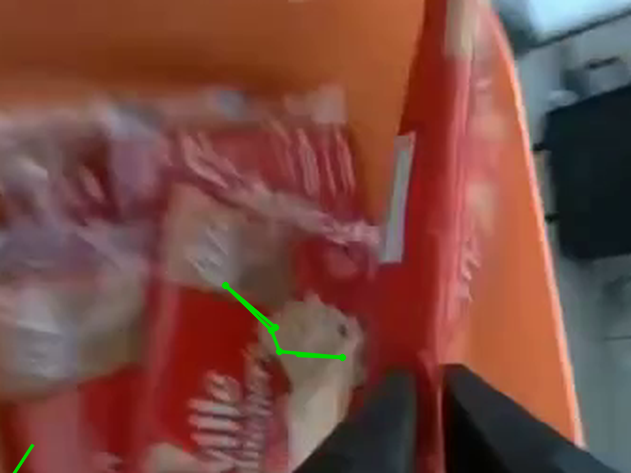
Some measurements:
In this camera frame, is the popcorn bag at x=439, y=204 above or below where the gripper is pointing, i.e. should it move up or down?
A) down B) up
B)
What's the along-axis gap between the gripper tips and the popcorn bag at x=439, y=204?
0.4 inches
